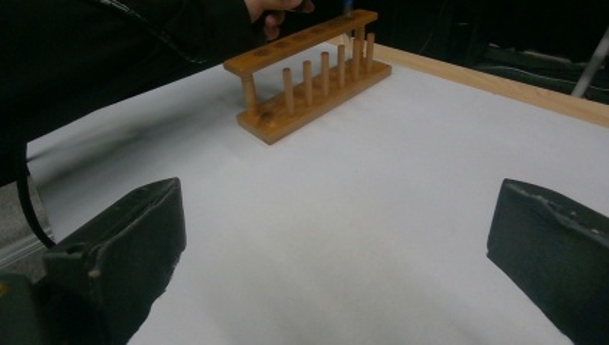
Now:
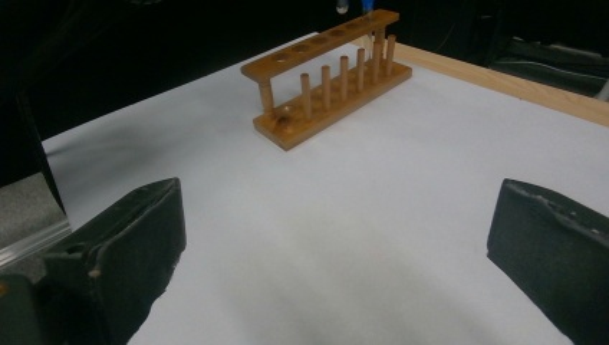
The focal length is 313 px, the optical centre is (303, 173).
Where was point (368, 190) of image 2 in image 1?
[350, 180]
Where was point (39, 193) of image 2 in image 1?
[16, 202]
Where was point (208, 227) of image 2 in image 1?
[192, 219]
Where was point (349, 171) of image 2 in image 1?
[332, 163]
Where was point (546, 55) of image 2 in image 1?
[521, 60]
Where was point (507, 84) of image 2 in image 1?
[482, 81]
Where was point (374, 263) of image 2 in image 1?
[356, 248]
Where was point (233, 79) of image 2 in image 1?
[216, 79]
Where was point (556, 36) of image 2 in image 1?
[529, 42]
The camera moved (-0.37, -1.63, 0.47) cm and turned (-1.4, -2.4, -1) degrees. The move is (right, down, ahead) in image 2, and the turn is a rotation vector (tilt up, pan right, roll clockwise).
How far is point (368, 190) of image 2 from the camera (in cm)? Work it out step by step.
In image 1: (350, 180)
Lens distortion: small
Corrected for the turn = (350, 180) rotated by (1.4, 2.4, 1) degrees = (363, 173)
Shift in y = 173 - 190 = -17 px
Pixels from centre = 173 - 173 = 0 px
Depth = (focal length × move down - pixels from centre × move ahead) / shift = (313 × (-1.63) - 0 × 0.47) / (-17) = (-510.19 - 0) / (-17) = -510.19 / (-17) = 30.0 cm
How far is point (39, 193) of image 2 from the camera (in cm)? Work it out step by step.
In image 1: (16, 202)
Lens distortion: small
Corrected for the turn = (16, 202) rotated by (1.4, 2.4, 1) degrees = (39, 189)
Shift in y = 189 - 193 = -4 px, too small to triangulate
Depth by eye ≈ 115.6 cm
